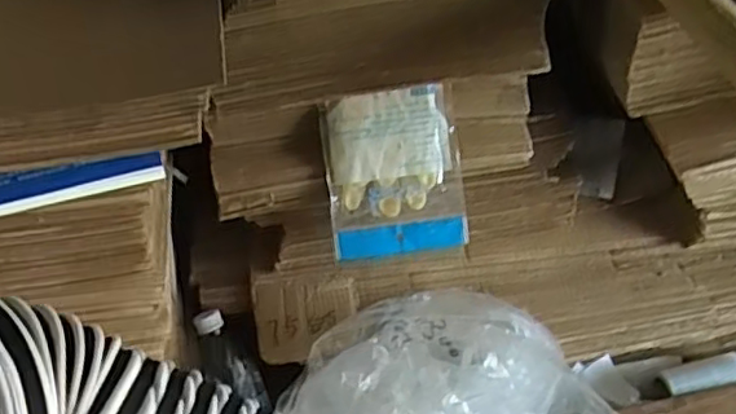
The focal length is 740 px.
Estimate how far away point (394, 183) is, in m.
0.756
